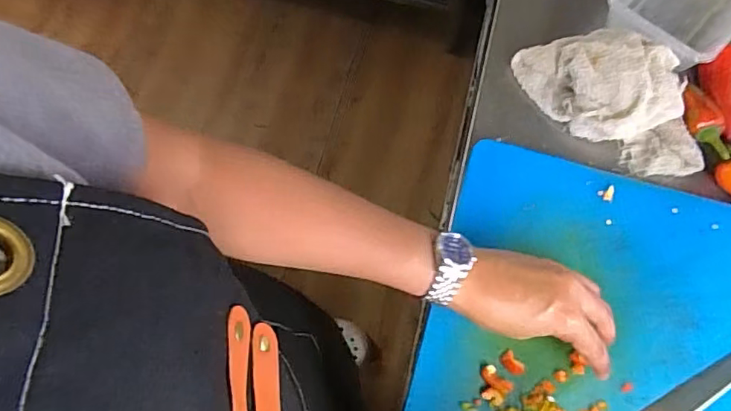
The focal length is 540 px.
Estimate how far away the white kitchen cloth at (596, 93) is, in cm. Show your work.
Edges: (515, 82), (685, 82)
True span ≈ 16.6 cm
Span in pixels = 685 - 515 = 170 px
Depth = focal length · true span / span in pixels = 540 · 16.6 / 170 = 52.7 cm
